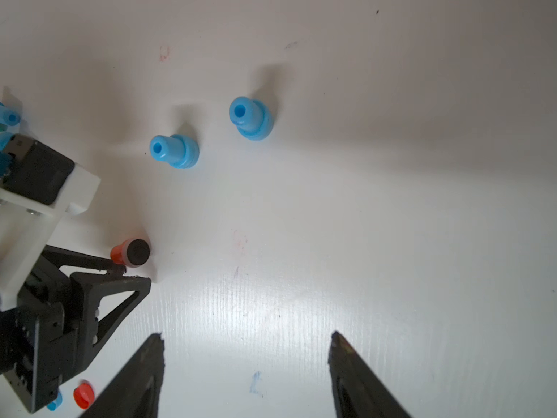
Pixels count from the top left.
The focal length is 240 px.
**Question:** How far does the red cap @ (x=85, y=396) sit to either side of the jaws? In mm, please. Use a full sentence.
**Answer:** Taken left-right from the claw, the red cap @ (x=85, y=396) is located 199 mm to the left.

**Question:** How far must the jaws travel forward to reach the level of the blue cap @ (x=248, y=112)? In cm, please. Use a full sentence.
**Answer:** Along the gripper's pointing direction, the blue cap @ (x=248, y=112) lies ahead of the fingertips by 10.2 cm.

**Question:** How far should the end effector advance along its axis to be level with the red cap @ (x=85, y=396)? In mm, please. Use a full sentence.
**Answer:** The red cap @ (x=85, y=396) lies ahead of the gripper tips, along the gripper axis, by 108 mm.

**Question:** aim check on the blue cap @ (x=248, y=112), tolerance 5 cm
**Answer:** No.

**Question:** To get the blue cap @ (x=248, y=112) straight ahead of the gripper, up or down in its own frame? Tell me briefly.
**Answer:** Shift up.

